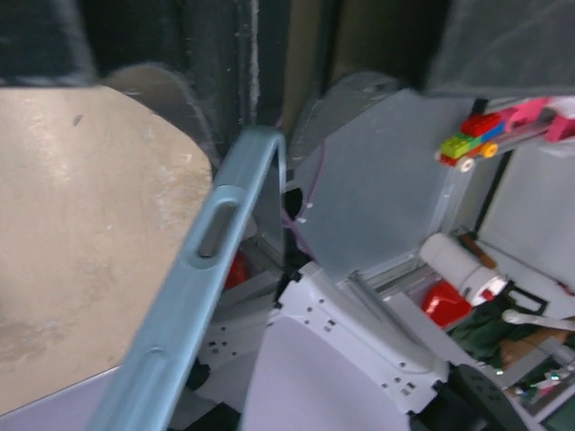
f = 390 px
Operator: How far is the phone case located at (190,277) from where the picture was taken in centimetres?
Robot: approx. 7.9cm
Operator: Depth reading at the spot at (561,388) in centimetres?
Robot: approx. 96.4cm
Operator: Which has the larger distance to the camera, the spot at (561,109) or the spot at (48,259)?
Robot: the spot at (561,109)
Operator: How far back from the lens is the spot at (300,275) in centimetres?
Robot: approx. 47.5cm
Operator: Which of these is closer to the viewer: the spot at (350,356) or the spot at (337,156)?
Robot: the spot at (350,356)
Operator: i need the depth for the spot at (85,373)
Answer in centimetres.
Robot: approx. 60.6cm
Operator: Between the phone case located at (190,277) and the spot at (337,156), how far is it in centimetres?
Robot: approx. 55.5cm
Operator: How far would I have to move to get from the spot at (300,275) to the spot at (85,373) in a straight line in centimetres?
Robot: approx. 41.0cm
